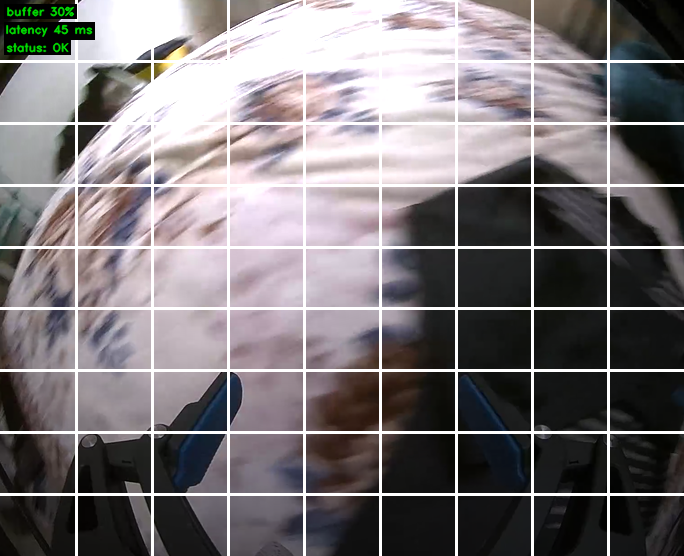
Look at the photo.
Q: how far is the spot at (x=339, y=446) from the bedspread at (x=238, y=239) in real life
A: 7.3 inches
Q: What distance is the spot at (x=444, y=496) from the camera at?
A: 5.5 inches
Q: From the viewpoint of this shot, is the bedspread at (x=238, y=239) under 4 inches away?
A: No
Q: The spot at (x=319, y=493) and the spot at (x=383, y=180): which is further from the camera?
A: The spot at (x=383, y=180)
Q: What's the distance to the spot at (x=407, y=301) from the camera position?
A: 8.1 inches
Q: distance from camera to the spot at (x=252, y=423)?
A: 6.8 inches
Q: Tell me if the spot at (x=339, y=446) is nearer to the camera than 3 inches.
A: No
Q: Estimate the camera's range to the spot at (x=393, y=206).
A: 9.4 inches
